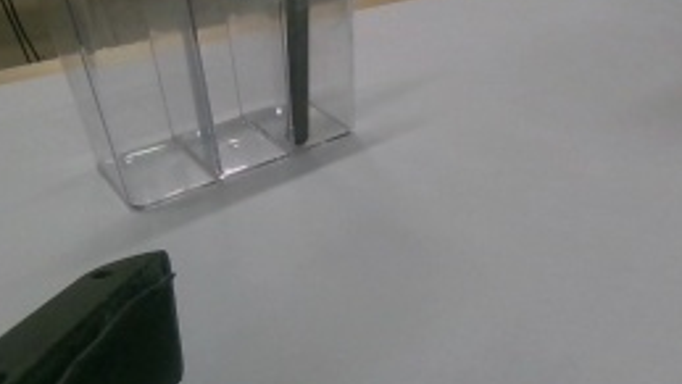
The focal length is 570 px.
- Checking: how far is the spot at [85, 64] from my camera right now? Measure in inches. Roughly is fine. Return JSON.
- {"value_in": 9}
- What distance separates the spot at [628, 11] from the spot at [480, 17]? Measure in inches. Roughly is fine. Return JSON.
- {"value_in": 5}
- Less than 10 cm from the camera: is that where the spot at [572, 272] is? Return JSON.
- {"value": false}
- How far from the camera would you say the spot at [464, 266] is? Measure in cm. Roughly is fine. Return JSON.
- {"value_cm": 23}
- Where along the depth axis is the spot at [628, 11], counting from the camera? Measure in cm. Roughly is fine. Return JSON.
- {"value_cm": 50}
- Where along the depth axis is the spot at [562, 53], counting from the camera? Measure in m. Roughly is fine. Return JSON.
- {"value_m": 0.42}
